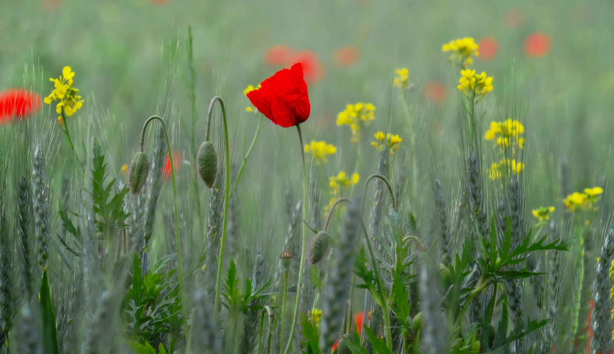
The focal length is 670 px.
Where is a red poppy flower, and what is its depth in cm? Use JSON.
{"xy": [283, 97], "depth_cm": 32.3}
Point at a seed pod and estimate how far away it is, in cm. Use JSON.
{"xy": [207, 163], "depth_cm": 30.8}
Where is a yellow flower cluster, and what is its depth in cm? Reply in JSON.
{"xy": [64, 94], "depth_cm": 37.2}
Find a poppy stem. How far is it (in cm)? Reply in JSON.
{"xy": [177, 217], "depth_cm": 29.9}
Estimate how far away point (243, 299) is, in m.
0.322
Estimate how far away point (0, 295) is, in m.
0.314
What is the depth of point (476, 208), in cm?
34.9
